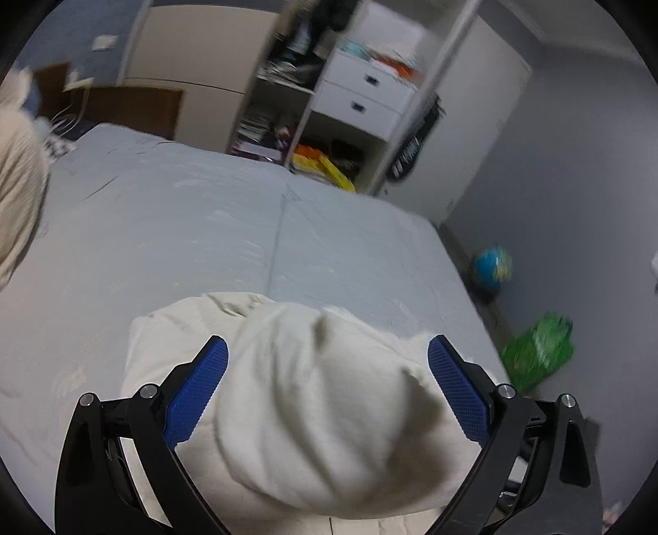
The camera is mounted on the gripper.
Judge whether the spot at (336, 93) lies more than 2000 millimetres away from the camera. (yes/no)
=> no
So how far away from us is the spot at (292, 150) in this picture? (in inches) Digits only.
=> 55.5
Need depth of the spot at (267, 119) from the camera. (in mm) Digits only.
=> 1473
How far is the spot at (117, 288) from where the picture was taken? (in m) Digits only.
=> 0.299
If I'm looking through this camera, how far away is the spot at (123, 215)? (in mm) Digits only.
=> 406
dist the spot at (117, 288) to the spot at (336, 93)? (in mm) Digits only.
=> 1372
